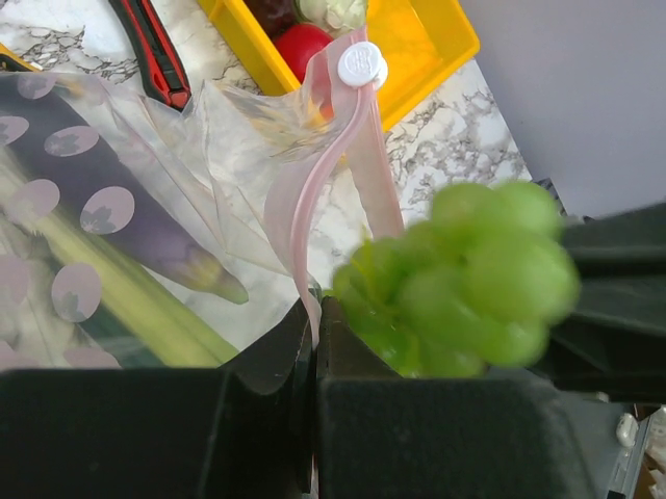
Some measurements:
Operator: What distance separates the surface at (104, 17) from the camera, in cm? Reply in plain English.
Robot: It's 36.2 centimeters away.
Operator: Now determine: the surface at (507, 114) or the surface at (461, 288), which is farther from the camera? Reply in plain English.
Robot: The surface at (507, 114) is further.
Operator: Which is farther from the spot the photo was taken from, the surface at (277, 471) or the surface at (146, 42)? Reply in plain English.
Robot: I'd go with the surface at (146, 42).
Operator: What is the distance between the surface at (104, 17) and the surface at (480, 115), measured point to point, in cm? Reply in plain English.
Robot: I get 56.8 centimeters.
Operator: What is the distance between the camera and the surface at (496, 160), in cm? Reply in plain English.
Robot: The surface at (496, 160) sits about 70.6 centimeters away.
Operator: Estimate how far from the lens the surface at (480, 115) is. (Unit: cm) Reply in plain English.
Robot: Close to 69.9 centimeters.
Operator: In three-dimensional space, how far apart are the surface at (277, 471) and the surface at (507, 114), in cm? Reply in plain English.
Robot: I'd say 84.0 centimeters.
